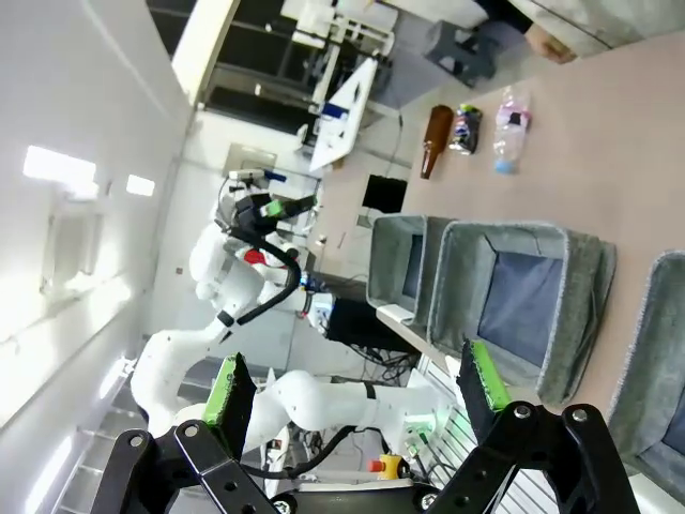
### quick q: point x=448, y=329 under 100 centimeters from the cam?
yes

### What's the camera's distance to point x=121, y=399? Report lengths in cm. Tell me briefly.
Point x=121, y=399 has a depth from the camera of 387.0 centimeters.

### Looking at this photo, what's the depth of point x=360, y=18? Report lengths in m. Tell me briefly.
Point x=360, y=18 has a depth from the camera of 4.775 meters.

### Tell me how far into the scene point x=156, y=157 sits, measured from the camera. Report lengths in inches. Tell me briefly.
Looking through the camera, point x=156, y=157 is about 177.7 inches away.

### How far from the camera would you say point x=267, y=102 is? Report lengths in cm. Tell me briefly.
The depth of point x=267, y=102 is 614.0 centimeters.

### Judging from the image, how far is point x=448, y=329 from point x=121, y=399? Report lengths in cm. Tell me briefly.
Point x=448, y=329 and point x=121, y=399 are 447.2 centimeters apart.

